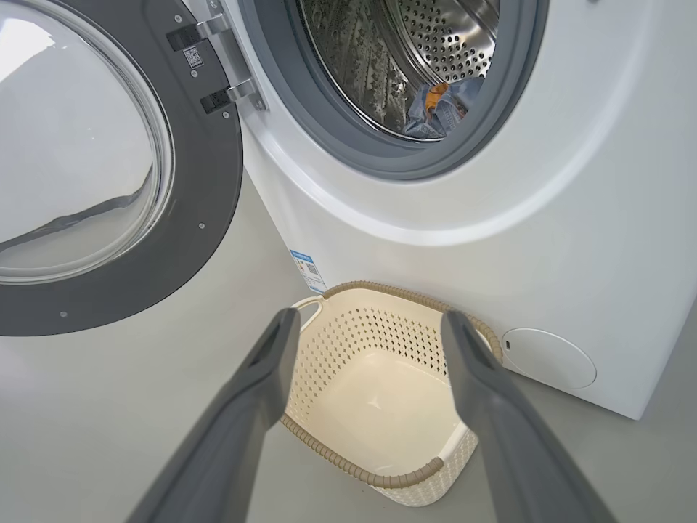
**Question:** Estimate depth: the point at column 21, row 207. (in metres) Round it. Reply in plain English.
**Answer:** Seen from the camera, the point at column 21, row 207 lies at a depth of 0.38 metres.

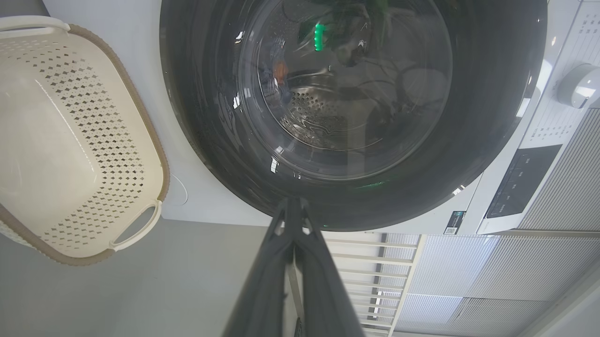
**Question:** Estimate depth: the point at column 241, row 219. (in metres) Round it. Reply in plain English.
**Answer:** Seen from the camera, the point at column 241, row 219 lies at a depth of 0.49 metres.

